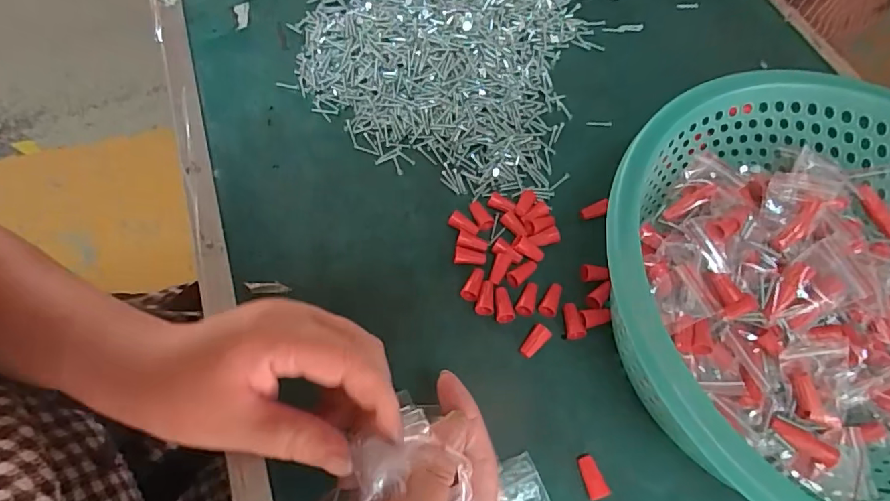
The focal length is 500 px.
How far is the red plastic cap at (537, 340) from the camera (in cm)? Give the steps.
Endpoints: (546, 327), (522, 355)
Physical size ≈ 2.5 cm
Size in pixels = √((546 - 522)² + (355 - 327)²) = 37 px
Depth = focal length × physical size / size in pixels = 500 × 2.5 / 37 = 33.8 cm
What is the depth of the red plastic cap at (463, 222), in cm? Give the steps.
Endpoints: (450, 214), (476, 234)
Physical size ≈ 2.4 cm
Size in pixels = √((476 - 450)² + (234 - 214)²) = 33 px
Depth = focal length × physical size / size in pixels = 500 × 2.4 / 33 = 36.4 cm
